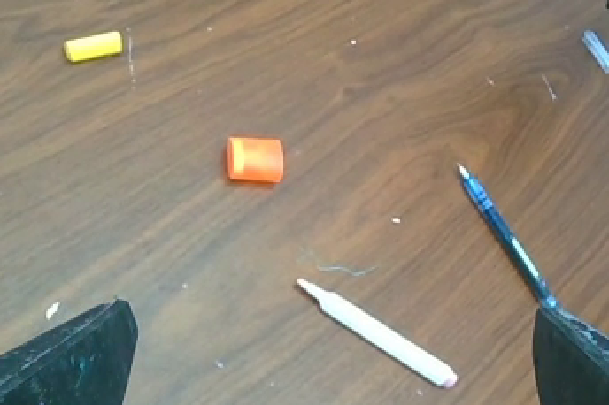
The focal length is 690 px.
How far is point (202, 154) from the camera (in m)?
0.41
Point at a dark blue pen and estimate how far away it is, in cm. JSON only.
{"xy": [477, 193], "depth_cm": 48.8}
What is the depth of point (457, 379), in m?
0.43
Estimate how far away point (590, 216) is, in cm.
53.9
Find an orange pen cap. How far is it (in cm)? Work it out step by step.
Pixel: (254, 158)
Endpoints: (227, 160), (284, 160)
Span in the image = 284 - 227 = 57 px
True span ≈ 3.4 cm
Depth = focal length · true span / span in the image = 690 · 3.4 / 57 = 41.2 cm
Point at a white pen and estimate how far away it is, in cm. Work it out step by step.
Pixel: (344, 312)
Endpoints: (298, 282), (454, 383)
Span in the image = √((454 - 298)² + (383 - 282)²) = 186 px
True span ≈ 11.3 cm
Depth = focal length · true span / span in the image = 690 · 11.3 / 186 = 41.9 cm
